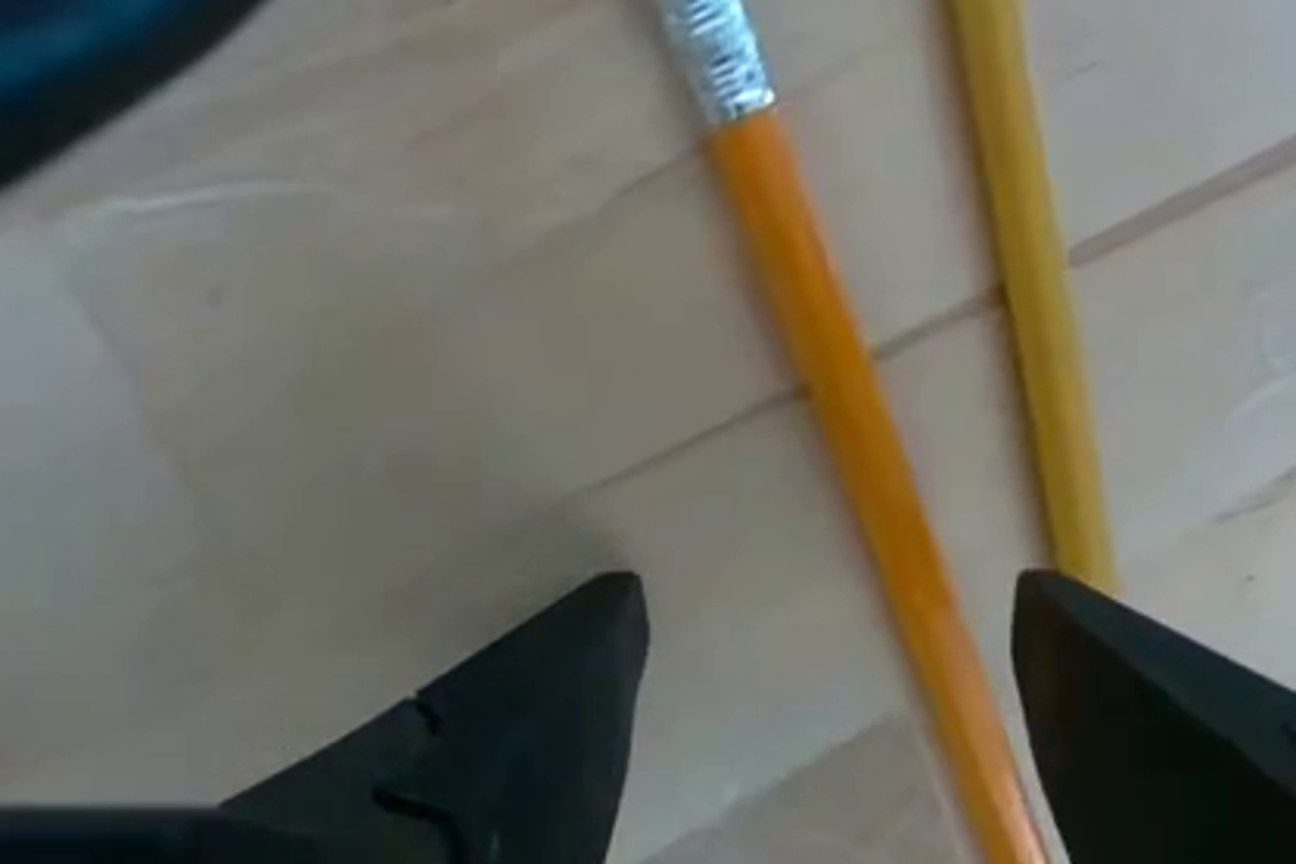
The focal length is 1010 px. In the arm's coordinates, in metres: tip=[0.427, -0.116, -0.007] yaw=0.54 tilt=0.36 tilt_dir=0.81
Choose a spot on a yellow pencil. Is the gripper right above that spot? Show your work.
Yellow pencil: pixel (1020, 222)
Spot straight below the gripper: (824, 618)
Offset right in the picture: about 0.021 m
Offset up in the picture: about 0.042 m
Picture right, in the arm's axes = (cos(yaw), sin(yaw)) = (cos(0.54), sin(0.54)) = (0.858, 0.514)
Picture up, in the arm's axes = (-sin(yaw), cos(yaw)) = (-0.514, 0.858)
Move = offset right * picture right + offset up * picture up = 0.021 * (0.858, 0.514) + 0.042 * (-0.514, 0.858) = (-0.004, 0.047) m
Goal = tip + move = (0.427, -0.116) + (-0.004, 0.047) = (0.423, -0.069) m
Length of the move = sqrt((-0.004)^2 + 0.047^2) = 0.047 m
Lined up (within 0.02 m)? 0.047 >= 0.02, so no
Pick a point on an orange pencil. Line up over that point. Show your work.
Orange pencil: pixel (825, 393)
Spot straight below the gripper: (824, 618)
Offset right in the picture: about -0.002 m
Offset up in the picture: about 0.026 m
Picture right, in the arm's axes = (cos(yaw), sin(yaw)) = (cos(0.54), sin(0.54)) = (0.858, 0.514)
Picture up, in the arm's axes = (-sin(yaw), cos(yaw)) = (-0.514, 0.858)
Move = offset right * picture right + offset up * picture up = -0.002 * (0.858, 0.514) + 0.026 * (-0.514, 0.858) = (-0.015, 0.021) m
Goal = tip + move = (0.427, -0.116) + (-0.015, 0.021) = (0.412, -0.095) m
Length of the move = sqrt((-0.015)^2 + 0.021^2) = 0.026 m
Lined up before moving (within 0.02 m)? 0.026 >= 0.02, so no
